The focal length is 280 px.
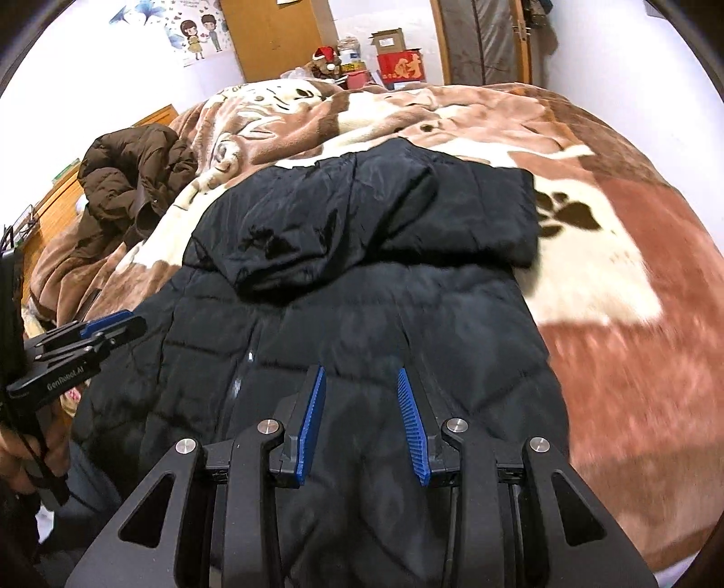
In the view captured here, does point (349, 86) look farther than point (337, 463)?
Yes

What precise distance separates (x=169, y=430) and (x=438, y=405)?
0.831 feet

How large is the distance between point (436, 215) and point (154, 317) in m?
0.36

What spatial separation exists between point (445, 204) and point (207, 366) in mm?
292

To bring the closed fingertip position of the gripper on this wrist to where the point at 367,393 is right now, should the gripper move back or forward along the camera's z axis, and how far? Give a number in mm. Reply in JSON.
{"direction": "forward", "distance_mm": 62}

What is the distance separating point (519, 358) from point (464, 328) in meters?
0.05

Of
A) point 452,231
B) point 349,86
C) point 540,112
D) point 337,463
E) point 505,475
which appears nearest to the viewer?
point 505,475

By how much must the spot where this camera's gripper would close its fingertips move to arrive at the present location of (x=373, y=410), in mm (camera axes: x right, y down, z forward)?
(8, 37, 53)

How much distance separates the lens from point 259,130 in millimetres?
642

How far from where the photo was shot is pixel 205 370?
0.24m

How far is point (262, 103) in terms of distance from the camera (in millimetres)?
646

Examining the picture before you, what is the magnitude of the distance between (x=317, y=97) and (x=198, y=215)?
543mm

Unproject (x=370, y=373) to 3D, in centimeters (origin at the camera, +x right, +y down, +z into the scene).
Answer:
(0.8, 5.2, 20.1)

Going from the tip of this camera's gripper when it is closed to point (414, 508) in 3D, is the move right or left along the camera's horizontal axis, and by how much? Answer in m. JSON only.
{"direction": "right", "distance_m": 0.031}

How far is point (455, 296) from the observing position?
0.23 meters

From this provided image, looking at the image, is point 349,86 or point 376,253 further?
point 349,86

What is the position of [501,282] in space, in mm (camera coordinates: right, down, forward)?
(129, -19, 231)

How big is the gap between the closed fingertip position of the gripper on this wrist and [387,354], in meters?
0.08

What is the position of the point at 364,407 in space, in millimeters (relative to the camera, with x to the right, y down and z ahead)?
(3, 72, 185)

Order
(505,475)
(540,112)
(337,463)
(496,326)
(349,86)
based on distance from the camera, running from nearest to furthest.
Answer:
(505,475), (337,463), (496,326), (540,112), (349,86)

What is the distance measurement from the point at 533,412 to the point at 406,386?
107 millimetres

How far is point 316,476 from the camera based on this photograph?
156mm

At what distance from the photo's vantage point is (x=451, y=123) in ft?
1.83

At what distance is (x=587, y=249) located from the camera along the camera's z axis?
9.75 inches

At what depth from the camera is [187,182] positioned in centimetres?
66.5

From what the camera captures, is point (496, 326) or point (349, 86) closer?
point (496, 326)

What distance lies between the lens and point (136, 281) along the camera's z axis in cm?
46.8
